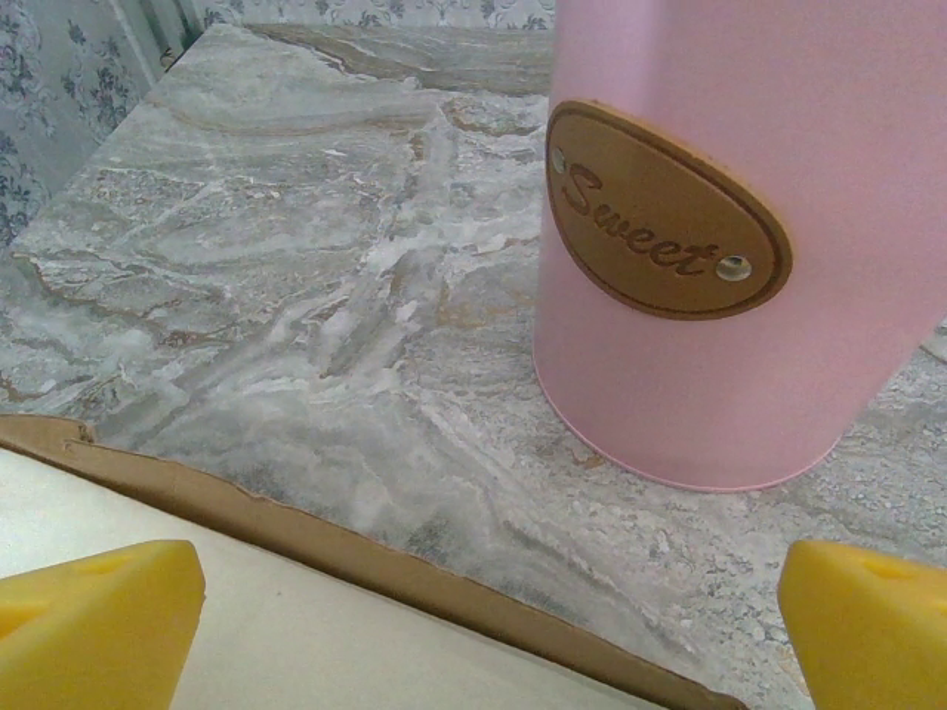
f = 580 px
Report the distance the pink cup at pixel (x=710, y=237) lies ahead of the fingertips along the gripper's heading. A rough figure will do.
about 0.03 meters

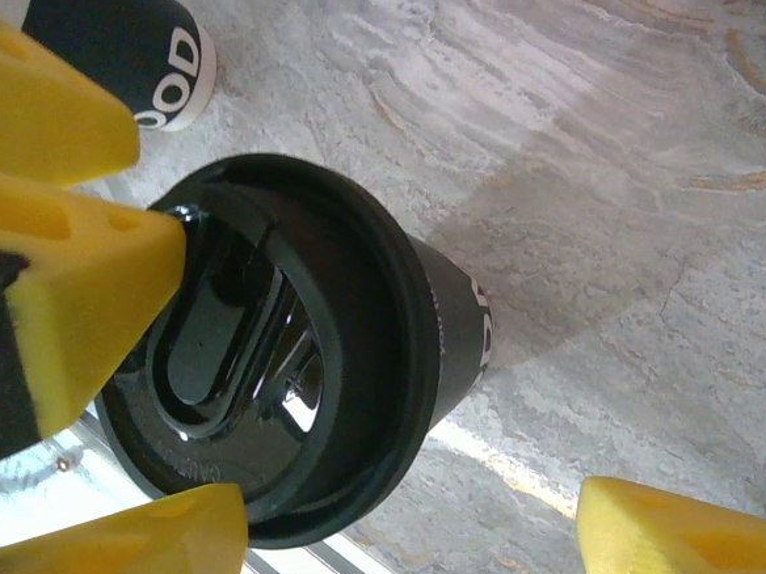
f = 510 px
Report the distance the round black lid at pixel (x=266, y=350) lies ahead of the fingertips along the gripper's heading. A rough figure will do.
about 0.02 meters

